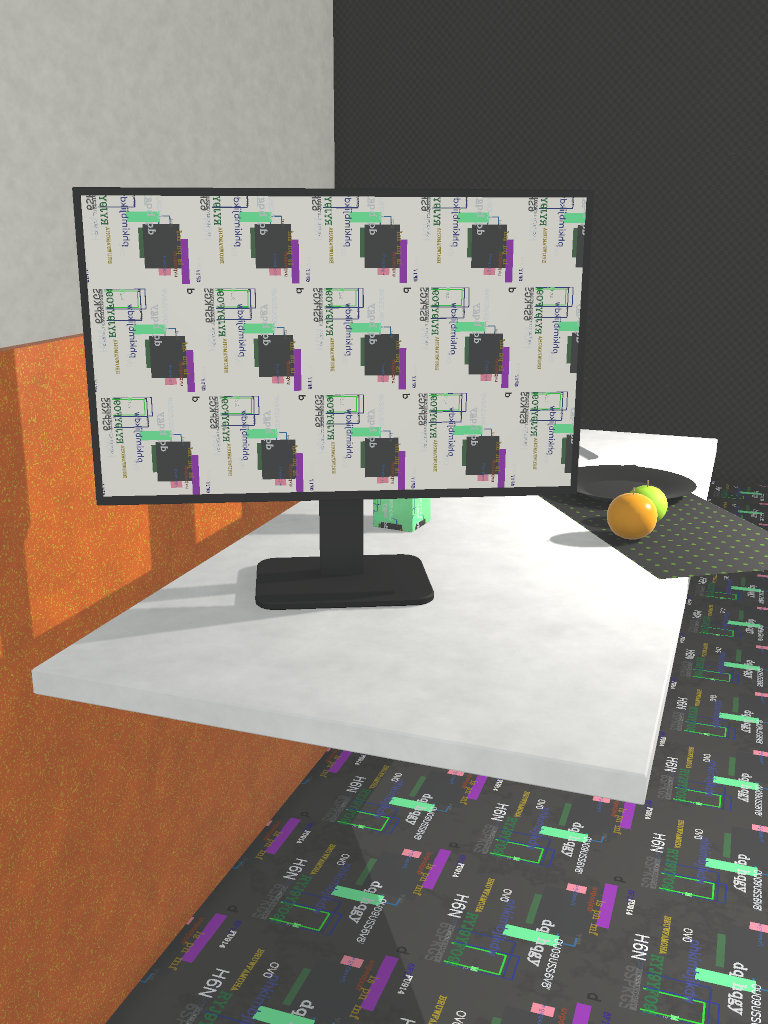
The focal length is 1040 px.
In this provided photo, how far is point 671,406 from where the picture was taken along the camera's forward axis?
15.347ft

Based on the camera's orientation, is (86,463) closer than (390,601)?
No

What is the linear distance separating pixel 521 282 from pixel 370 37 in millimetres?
4295

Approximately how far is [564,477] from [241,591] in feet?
1.422

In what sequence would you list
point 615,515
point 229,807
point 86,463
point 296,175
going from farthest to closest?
point 296,175
point 229,807
point 615,515
point 86,463

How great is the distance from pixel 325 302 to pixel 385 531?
1.416 ft

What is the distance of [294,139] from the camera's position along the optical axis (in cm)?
498.7

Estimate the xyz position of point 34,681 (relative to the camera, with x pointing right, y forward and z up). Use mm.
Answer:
(-367, 1087, -178)

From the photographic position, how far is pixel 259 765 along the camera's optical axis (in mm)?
1975

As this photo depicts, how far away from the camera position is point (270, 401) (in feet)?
4.107

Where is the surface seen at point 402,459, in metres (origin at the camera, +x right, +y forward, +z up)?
(0.023, 1.288, 0.065)

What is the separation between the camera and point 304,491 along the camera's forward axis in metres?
1.287

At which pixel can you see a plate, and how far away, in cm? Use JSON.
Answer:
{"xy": [628, 477], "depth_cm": 183.4}

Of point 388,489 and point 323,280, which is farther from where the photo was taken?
point 388,489

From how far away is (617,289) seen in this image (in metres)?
4.680

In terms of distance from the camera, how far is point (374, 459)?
1.285 metres

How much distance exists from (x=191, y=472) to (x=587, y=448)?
3.247 ft

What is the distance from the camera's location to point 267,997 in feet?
5.214
